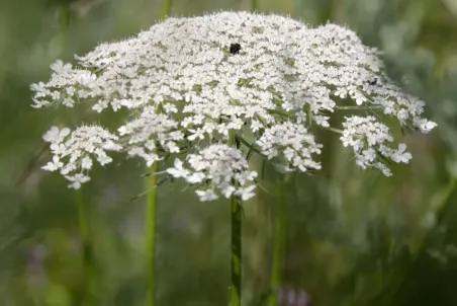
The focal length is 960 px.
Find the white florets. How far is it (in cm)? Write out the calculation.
Pixel: (229, 97)
Edges: (34, 103), (423, 103)
Apparent size = 423 - 34 = 389 px
True size ~ 8.5 cm
Depth = focal length * true size / apparent size = 960 * 8.5 / 389 = 21.0 cm
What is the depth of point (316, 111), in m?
0.20
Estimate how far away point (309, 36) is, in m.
0.22
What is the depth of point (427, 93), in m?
0.28
